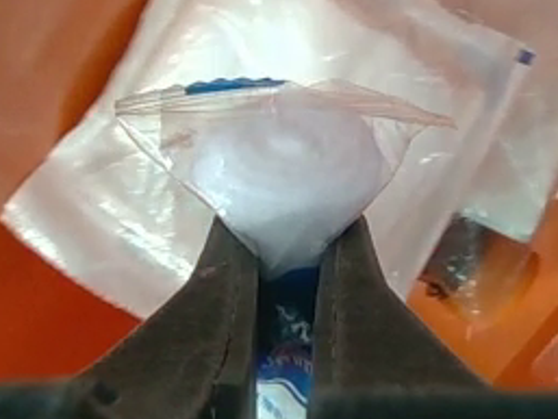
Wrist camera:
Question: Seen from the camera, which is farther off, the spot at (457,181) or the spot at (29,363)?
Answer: The spot at (29,363), it's more distant.

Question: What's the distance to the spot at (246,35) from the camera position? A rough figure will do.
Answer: It's roughly 20 cm from the lens.

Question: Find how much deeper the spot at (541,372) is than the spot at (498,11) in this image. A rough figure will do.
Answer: The spot at (541,372) is 4 cm farther back.

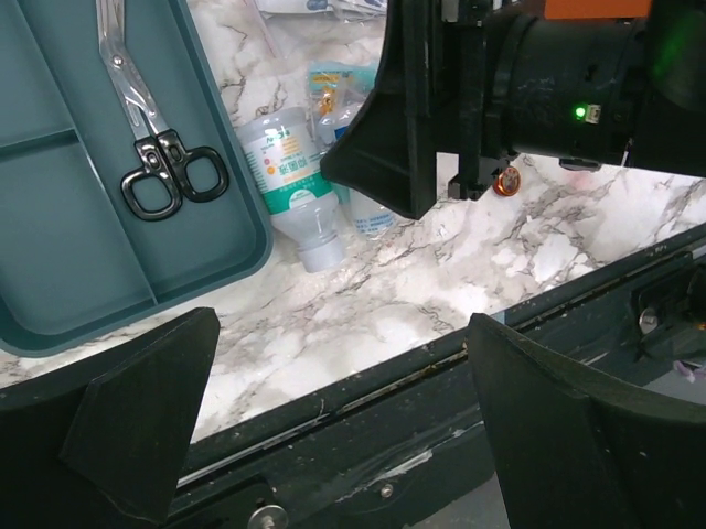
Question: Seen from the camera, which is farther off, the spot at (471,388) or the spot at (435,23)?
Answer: The spot at (471,388), it's more distant.

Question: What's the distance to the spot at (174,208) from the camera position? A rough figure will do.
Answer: It's roughly 27 cm from the lens.

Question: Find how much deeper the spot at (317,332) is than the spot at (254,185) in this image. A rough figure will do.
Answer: The spot at (317,332) is 6 cm farther back.

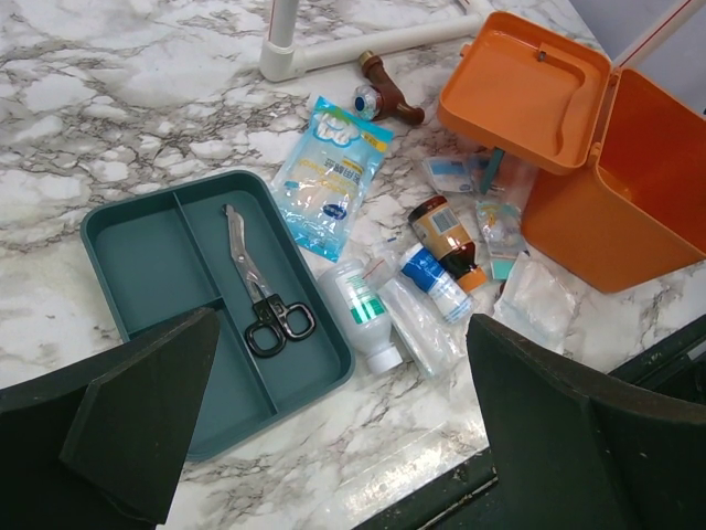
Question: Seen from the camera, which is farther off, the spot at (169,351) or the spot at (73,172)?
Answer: The spot at (73,172), it's more distant.

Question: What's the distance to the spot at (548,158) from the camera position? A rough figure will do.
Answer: It's roughly 41 cm from the lens.

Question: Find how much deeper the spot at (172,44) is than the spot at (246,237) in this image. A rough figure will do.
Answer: The spot at (172,44) is 6 cm farther back.

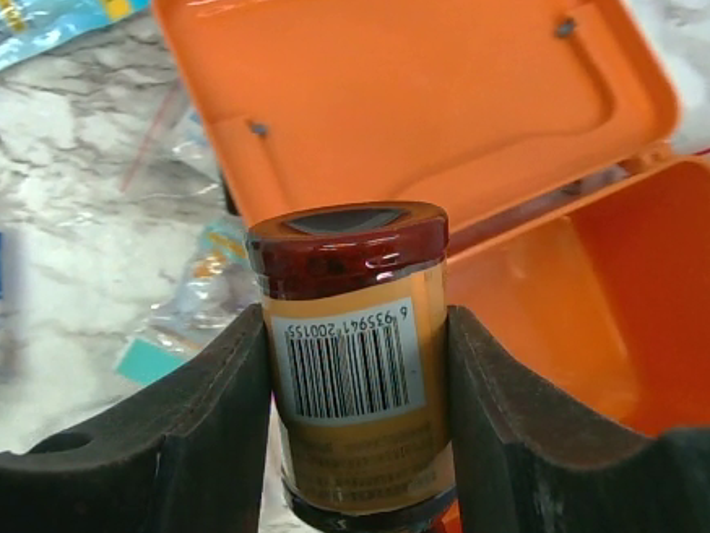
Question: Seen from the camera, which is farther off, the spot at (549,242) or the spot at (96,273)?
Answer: The spot at (549,242), it's more distant.

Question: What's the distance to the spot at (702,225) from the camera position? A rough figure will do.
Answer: It's roughly 31 cm from the lens.

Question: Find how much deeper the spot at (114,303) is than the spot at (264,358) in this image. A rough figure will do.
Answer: The spot at (114,303) is 22 cm farther back.

